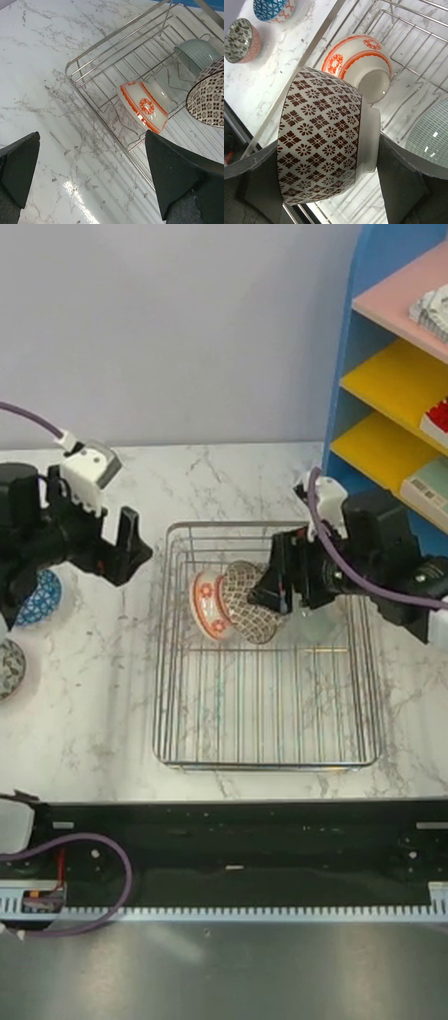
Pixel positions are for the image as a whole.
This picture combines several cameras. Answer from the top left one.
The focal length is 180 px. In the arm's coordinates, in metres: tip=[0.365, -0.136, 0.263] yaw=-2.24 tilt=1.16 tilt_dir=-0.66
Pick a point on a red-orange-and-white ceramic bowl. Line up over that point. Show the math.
Red-orange-and-white ceramic bowl: at (144, 104)
Where the gripper would land: (94, 153)
Error right in the picture ≈ 0.077 m
Error up in the picture ≈ 0.066 m
Picture right, in the arm's axes = (cos(yaw), sin(yaw)) = (cos(-2.24), sin(-2.24)) = (-0.620, -0.784)
Picture up, in the arm's axes = (-sin(yaw), cos(yaw)) = (0.784, -0.620)
Move = error right × picture right + error up × picture up = 0.077 × (-0.620, -0.784) + 0.066 × (0.784, -0.620) = (0.004, -0.101) m
New position = tip + move = (0.365, -0.136) + (0.004, -0.101) = (0.369, -0.237) m
Length of the move = √(0.004² + (-0.101)²) = 0.101 m
Lined up before the move (within 0.02 m)? 0.101 ≥ 0.02, so no
